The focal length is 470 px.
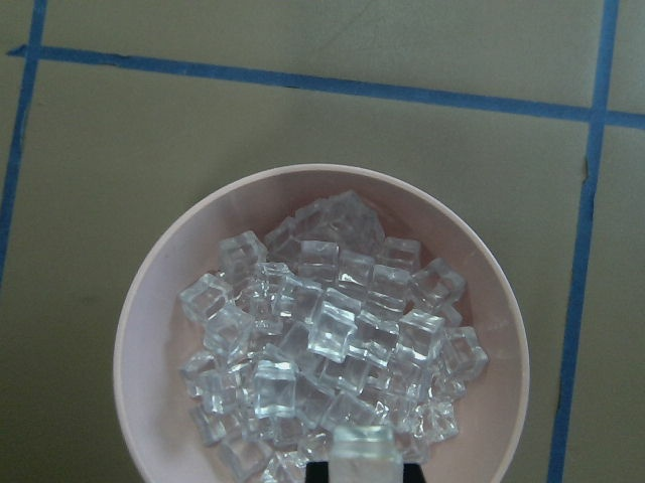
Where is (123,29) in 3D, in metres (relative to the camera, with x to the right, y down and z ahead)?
(-0.146, -0.153, 0.338)

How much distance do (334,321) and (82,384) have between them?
20.0 cm

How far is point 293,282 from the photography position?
266mm

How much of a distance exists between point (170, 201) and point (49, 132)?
0.104 m

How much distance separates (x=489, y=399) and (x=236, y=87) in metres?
0.261

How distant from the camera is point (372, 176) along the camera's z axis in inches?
8.95

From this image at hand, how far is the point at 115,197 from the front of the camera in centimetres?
33.4

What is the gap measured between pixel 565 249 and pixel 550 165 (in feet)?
0.192

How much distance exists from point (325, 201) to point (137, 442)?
0.159 meters

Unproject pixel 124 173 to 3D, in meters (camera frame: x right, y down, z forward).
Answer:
(-0.143, -0.048, 0.334)

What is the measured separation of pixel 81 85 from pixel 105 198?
0.281 feet

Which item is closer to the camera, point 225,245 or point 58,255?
point 225,245

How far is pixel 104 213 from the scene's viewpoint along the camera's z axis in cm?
33.4

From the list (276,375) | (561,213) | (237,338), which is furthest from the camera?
(561,213)

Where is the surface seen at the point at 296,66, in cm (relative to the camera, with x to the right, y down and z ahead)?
(-1.9, -12.4, 33.2)

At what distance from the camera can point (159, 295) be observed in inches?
9.98

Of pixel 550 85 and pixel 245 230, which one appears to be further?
pixel 550 85

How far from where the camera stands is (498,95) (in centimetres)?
32.6

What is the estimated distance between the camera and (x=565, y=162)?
32.2 cm

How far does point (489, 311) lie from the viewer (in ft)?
0.808

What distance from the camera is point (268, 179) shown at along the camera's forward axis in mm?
233

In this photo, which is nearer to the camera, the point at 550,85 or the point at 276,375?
the point at 276,375

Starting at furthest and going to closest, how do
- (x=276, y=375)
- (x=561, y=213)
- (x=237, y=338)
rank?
(x=561, y=213) > (x=237, y=338) > (x=276, y=375)
